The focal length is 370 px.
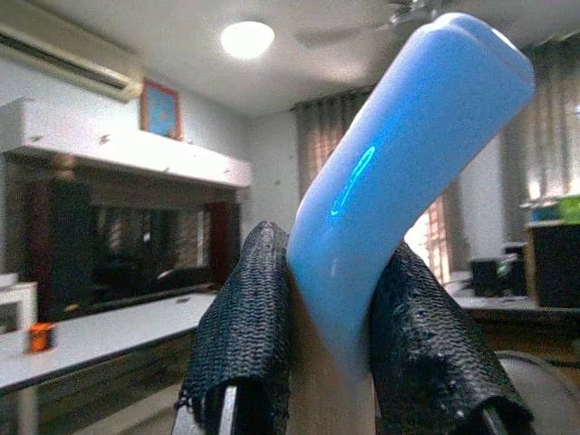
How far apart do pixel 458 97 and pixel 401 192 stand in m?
0.020

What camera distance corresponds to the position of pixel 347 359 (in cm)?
7.7

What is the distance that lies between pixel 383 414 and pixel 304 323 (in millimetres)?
22

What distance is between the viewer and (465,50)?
66 millimetres

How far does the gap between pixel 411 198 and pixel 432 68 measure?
24 millimetres

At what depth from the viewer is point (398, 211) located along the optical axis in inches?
2.78

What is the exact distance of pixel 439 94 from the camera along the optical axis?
0.219 ft

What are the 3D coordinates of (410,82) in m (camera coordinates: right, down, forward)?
(0.023, -0.025, 0.069)

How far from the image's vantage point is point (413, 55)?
7.1 cm

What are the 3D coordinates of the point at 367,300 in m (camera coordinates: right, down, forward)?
(0.015, 0.017, 0.073)

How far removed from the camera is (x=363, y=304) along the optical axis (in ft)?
0.238

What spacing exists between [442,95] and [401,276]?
0.116 ft

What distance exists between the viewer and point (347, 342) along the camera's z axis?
0.246ft

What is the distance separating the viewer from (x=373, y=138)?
0.071m

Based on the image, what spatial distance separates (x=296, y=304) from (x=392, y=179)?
32mm

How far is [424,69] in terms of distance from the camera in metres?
0.068

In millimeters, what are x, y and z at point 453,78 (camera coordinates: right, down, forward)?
(30, -25, 66)
